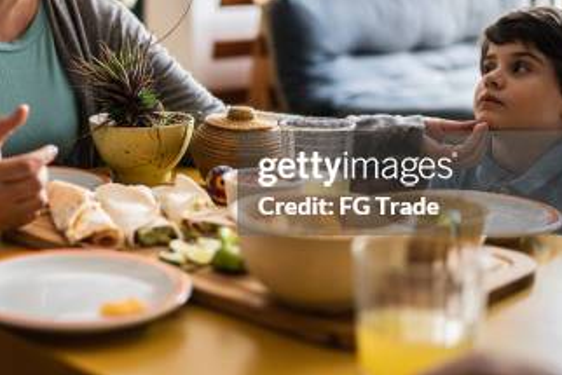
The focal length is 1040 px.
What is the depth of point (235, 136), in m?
1.429
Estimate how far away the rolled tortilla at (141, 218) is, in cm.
121.1
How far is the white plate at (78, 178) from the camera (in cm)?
143.8
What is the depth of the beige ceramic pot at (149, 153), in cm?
144.3
